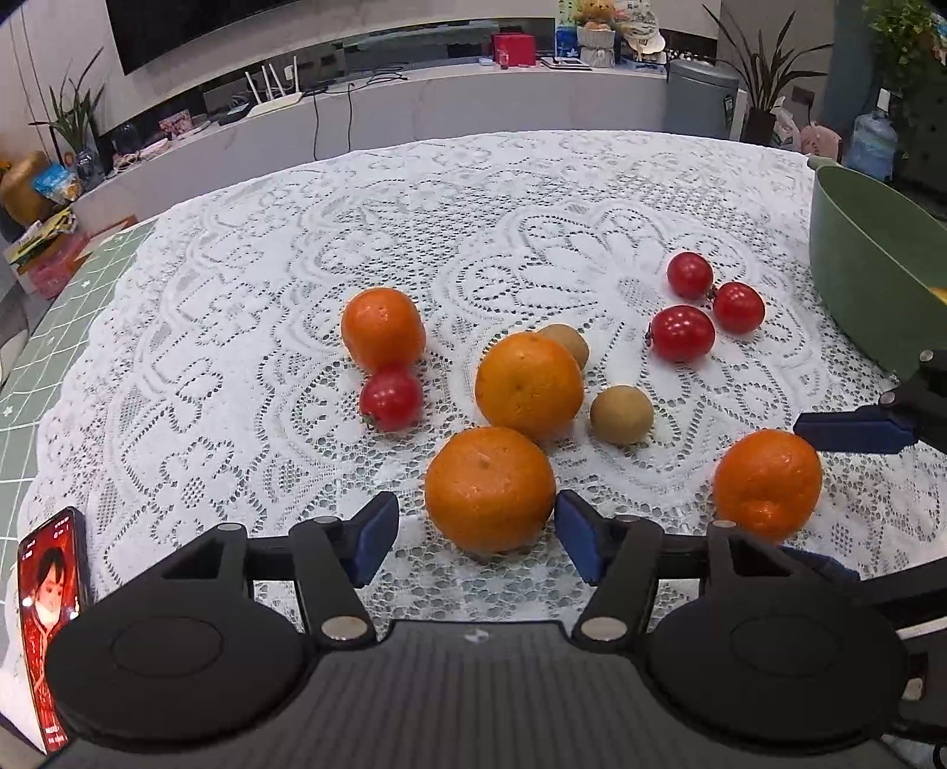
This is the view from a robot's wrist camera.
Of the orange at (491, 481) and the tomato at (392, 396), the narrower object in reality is the tomato.
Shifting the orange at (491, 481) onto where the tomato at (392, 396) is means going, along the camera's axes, 42 mm left, 28 mm up and 49 mm forward.
